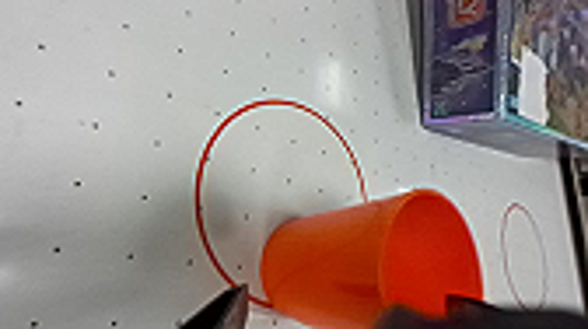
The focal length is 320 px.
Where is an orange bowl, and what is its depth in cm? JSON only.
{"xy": [376, 264], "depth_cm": 9.8}
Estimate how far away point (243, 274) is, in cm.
15.3
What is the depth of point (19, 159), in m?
0.112
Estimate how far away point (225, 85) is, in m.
0.167
